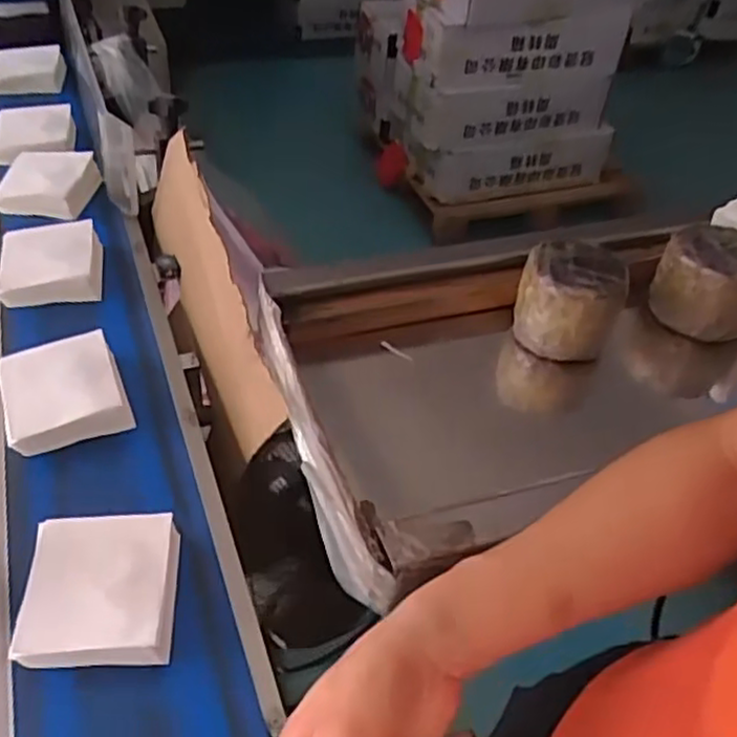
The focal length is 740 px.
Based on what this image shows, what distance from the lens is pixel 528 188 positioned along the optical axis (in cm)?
275.8

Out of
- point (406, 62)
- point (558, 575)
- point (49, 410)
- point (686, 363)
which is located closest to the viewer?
point (558, 575)

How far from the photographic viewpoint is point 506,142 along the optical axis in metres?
2.611

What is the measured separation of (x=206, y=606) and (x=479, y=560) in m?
0.199

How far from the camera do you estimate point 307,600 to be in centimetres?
125.7

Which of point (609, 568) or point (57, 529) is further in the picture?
point (57, 529)

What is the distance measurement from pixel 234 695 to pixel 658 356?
1.692ft

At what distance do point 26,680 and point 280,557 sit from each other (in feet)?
2.462

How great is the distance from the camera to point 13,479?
57.3cm

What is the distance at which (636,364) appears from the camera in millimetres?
771

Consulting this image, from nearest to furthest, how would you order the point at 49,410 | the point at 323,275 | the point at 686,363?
the point at 49,410 < the point at 323,275 < the point at 686,363

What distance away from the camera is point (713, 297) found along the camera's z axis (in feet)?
2.243

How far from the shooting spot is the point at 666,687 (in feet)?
1.115

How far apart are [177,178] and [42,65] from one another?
48.6 centimetres

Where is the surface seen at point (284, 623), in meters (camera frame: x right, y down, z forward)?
(-0.143, 0.431, 1.251)

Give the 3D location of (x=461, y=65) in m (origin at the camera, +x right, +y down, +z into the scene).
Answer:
(0.294, -0.963, 2.374)

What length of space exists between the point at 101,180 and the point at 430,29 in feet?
6.802

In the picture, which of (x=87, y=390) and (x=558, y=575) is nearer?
(x=558, y=575)

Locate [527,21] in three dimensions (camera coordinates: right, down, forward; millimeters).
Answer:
(531, -1163, 2518)

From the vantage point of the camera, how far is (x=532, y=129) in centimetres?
264.9

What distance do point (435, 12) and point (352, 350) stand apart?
7.431 feet

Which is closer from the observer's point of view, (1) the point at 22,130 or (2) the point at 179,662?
(2) the point at 179,662

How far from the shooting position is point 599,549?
42.3 cm
